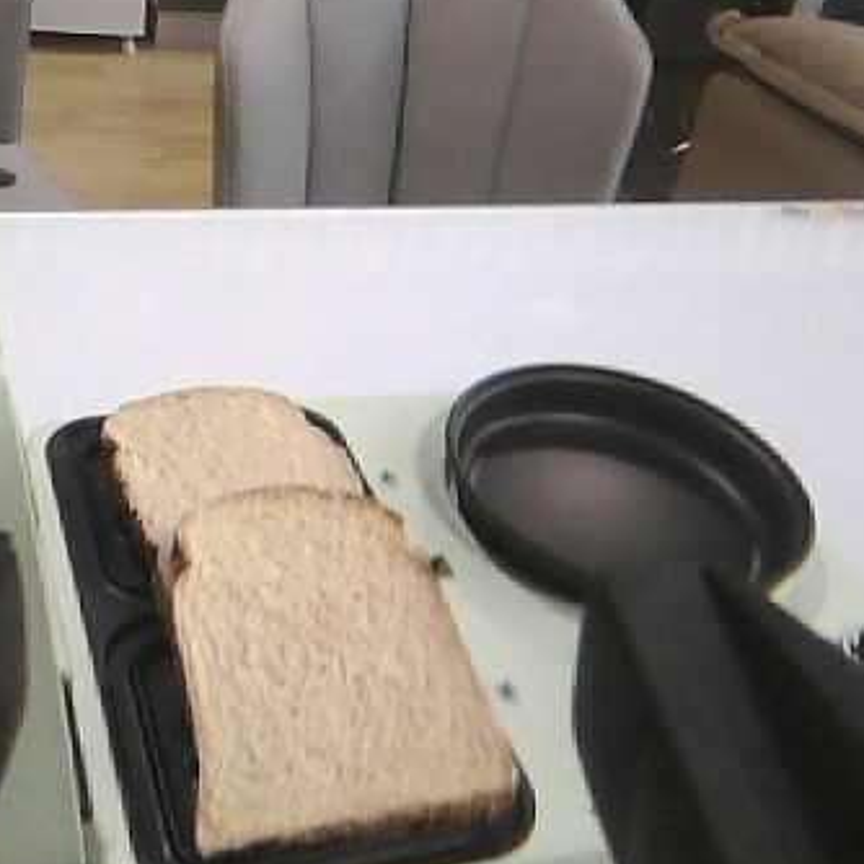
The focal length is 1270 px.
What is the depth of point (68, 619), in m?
0.473
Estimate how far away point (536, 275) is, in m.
0.903
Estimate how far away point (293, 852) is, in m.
0.403
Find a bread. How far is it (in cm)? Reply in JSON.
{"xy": [342, 717], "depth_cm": 42.9}
